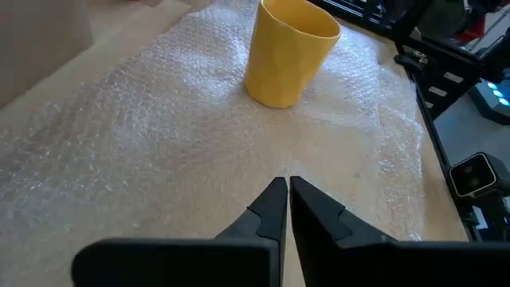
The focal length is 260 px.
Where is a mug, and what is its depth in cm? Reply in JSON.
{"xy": [288, 52], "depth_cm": 25.2}
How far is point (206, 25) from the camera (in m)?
0.40
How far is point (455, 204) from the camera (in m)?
0.30
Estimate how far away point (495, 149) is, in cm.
192.4
